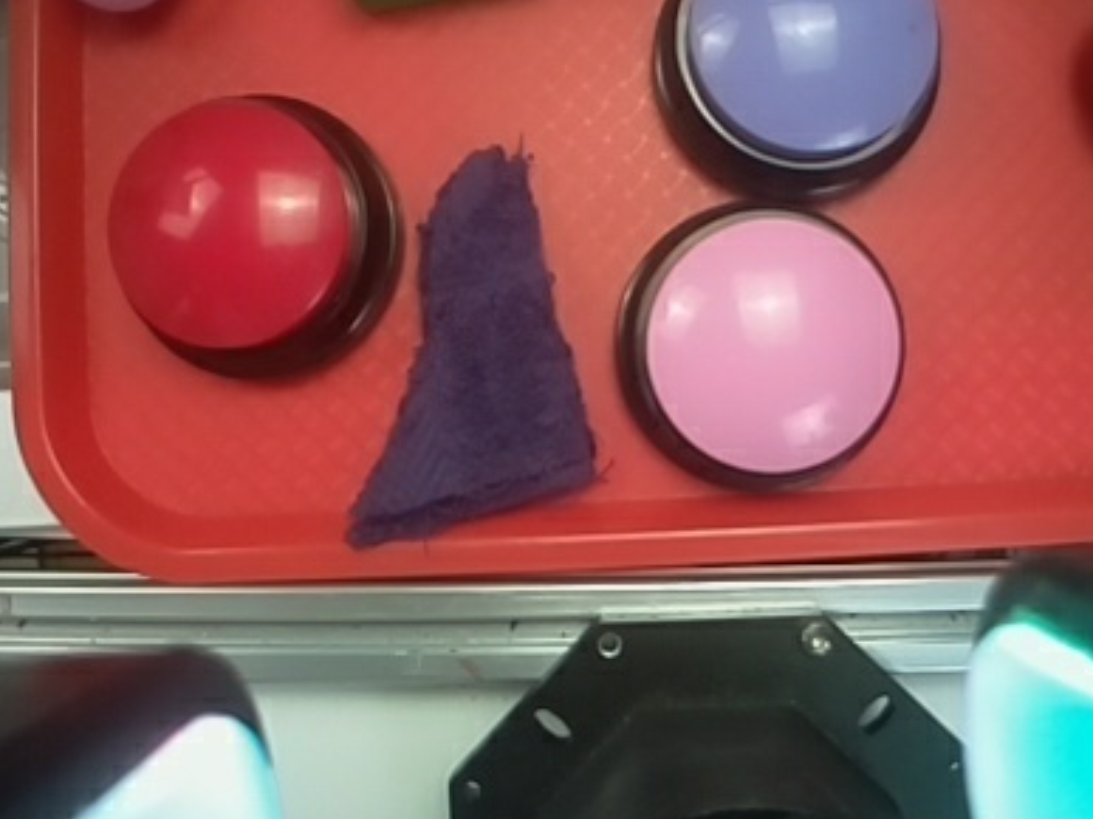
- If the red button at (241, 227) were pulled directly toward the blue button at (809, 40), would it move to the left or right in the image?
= right
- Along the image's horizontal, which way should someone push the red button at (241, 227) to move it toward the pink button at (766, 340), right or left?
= right
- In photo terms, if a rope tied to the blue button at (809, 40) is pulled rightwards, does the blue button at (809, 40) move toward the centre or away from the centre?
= away from the centre
